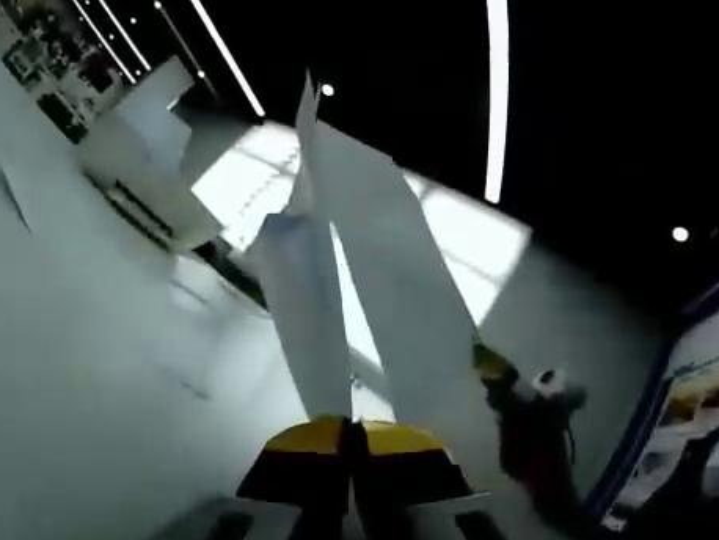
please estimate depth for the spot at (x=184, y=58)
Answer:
about 4.14 m
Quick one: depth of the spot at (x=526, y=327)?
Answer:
about 2.37 m
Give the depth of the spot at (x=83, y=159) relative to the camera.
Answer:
about 0.50 m
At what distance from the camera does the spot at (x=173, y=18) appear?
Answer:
about 3.25 m
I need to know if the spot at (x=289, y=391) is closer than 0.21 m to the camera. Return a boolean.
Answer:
false
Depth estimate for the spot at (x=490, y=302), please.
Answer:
about 2.57 m
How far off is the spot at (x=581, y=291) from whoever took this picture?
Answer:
about 2.38 m
